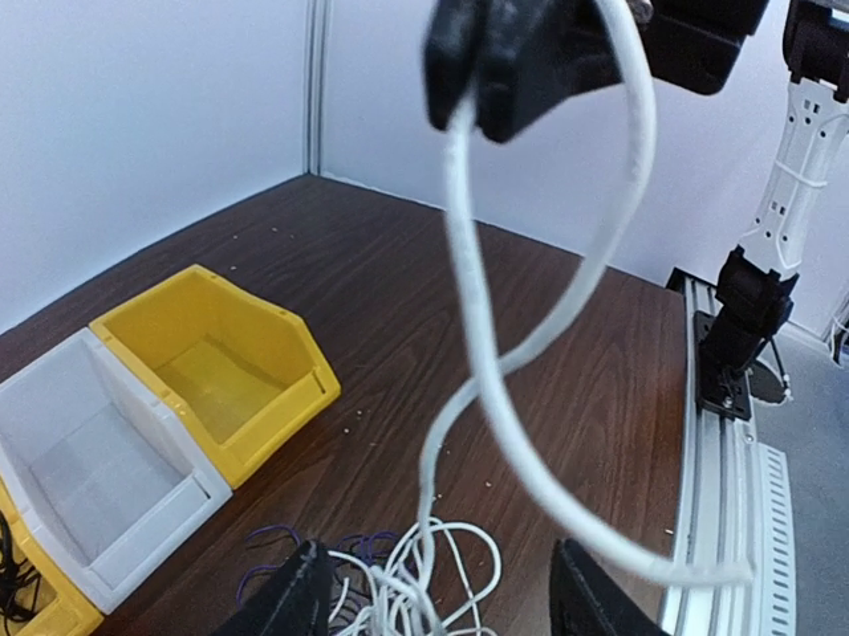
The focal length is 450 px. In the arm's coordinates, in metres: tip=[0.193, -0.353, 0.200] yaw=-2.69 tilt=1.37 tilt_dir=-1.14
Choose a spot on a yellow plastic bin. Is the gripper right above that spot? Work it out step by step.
Yellow plastic bin: at (236, 365)
Going straight down, the gripper lands: below the image
Error right in the image ≈ -0.171 m
Error up in the image ≈ 0.246 m
Image right, in the arm's axes = (cos(yaw), sin(yaw)) = (cos(-2.69), sin(-2.69)) = (-0.900, -0.436)
Image up, in the arm's axes = (-sin(yaw), cos(yaw)) = (0.436, -0.900)
Move = error right × image right + error up × image up = -0.171 × (-0.900, -0.436) + 0.246 × (0.436, -0.900) = (0.261, -0.147) m
Goal = tip + move = (0.193, -0.353) + (0.261, -0.147) = (0.454, -0.500) m
Length of the move = √(0.261² + (-0.147)²) = 0.300 m
Lined up (within 0.02 m)? 0.300 ≥ 0.02, so no
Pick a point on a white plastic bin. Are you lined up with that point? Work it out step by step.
White plastic bin: at (108, 477)
Going straight down, the gripper lands: below the image
Error right in the image ≈ -0.238 m
Error up in the image ≈ 0.104 m
Image right, in the arm's axes = (cos(yaw), sin(yaw)) = (cos(-2.69), sin(-2.69)) = (-0.900, -0.436)
Image up, in the arm's axes = (-sin(yaw), cos(yaw)) = (0.436, -0.900)
Move = error right × image right + error up × image up = -0.238 × (-0.900, -0.436) + 0.104 × (0.436, -0.900) = (0.260, 0.010) m
Goal = tip + move = (0.193, -0.353) + (0.260, 0.010) = (0.453, -0.343) m
Length of the move = √(0.260² + 0.010²) = 0.260 m
Lined up (within 0.02 m)? 0.260 ≥ 0.02, so no
